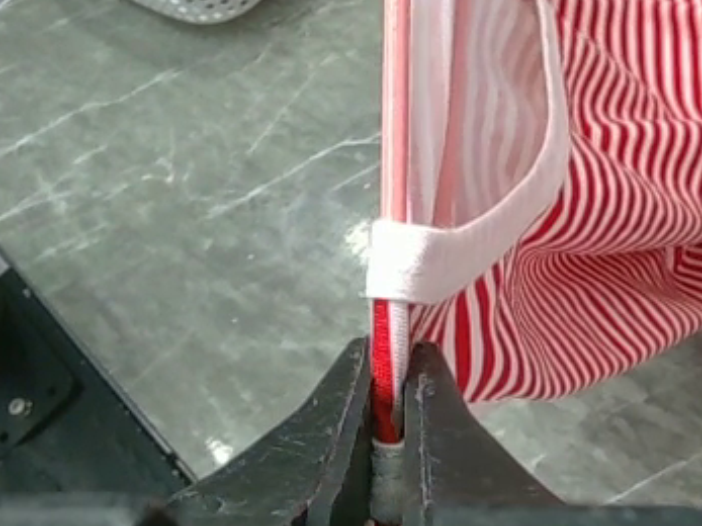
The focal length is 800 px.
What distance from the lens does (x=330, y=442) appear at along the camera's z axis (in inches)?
3.75

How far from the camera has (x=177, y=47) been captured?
629 mm

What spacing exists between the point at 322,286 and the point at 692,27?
265 millimetres

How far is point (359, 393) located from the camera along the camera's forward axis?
0.114 metres

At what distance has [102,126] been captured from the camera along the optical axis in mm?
617

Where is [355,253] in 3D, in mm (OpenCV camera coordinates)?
(3, -6, 516)

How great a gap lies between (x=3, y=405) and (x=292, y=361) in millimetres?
191

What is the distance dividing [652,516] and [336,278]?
0.480m

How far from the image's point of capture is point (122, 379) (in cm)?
52.5

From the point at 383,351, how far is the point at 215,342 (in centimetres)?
40.6

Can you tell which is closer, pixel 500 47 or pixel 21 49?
pixel 500 47

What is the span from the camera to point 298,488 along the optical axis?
0.266ft

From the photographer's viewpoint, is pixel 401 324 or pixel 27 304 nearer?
pixel 401 324

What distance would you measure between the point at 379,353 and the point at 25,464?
0.454 m

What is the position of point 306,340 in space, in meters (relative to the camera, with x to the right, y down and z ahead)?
(-0.027, 0.049, 0.501)

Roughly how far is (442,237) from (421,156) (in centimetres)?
1.3

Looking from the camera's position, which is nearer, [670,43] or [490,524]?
[490,524]

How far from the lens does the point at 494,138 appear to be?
152 millimetres

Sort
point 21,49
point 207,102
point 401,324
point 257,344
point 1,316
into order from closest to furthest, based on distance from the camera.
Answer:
point 401,324
point 257,344
point 1,316
point 207,102
point 21,49

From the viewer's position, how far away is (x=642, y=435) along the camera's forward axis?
42.4cm

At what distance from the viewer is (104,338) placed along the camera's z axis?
541mm

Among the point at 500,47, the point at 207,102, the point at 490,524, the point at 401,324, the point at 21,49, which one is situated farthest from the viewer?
the point at 21,49

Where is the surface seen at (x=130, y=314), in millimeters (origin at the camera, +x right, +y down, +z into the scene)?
(-145, 34, 543)
